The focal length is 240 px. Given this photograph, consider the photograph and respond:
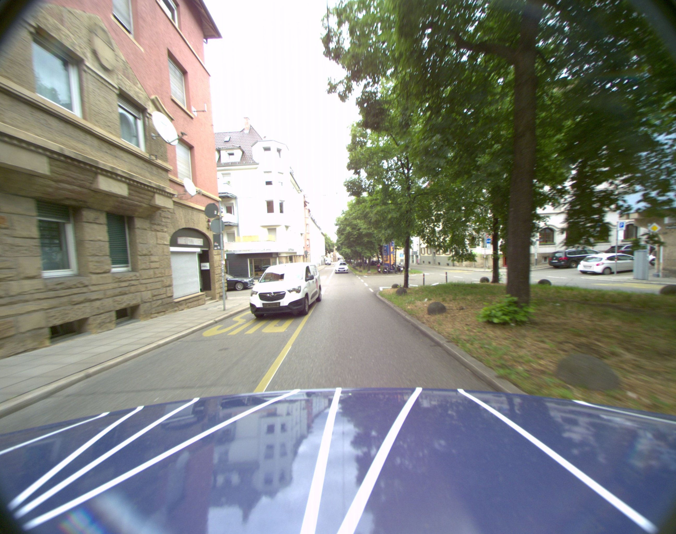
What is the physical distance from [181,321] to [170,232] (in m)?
3.50

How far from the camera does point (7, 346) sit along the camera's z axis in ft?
14.9

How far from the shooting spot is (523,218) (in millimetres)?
4397

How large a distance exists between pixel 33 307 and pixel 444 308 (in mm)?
10015

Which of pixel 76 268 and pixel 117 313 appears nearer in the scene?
pixel 76 268

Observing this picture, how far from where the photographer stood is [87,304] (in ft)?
19.5

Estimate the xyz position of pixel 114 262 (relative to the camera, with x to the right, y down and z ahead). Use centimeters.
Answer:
(-666, -22, 703)

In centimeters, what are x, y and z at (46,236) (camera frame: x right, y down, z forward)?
(-717, -80, 581)

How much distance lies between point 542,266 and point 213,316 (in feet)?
101

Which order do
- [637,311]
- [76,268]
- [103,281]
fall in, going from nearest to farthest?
[637,311] → [76,268] → [103,281]

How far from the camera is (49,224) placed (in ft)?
18.0

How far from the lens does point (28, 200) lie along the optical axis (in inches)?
191

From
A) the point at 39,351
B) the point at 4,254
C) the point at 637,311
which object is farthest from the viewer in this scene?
the point at 637,311

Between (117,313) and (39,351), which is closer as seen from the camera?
(39,351)

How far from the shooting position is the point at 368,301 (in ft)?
36.4

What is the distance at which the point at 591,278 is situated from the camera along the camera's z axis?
16.8 meters

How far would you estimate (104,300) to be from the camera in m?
6.40

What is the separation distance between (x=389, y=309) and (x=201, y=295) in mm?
9454

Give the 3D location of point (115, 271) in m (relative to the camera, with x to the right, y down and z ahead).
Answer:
(-6.65, 0.06, 7.05)

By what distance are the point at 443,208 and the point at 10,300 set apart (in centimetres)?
1245

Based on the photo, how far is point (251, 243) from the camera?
25783 mm

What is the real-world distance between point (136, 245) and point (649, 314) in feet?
44.2

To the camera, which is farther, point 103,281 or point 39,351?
point 103,281
